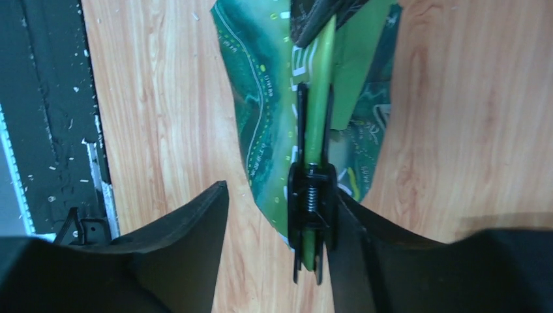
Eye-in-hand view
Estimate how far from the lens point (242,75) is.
approximately 21.2 centimeters
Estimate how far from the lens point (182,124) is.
approximately 32.8 centimeters
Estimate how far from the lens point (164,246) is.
approximately 6.8 centimeters
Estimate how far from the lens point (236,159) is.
approximately 33.5 centimeters
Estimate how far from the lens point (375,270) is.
approximately 6.6 centimeters
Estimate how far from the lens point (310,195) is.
approximately 12.9 centimeters
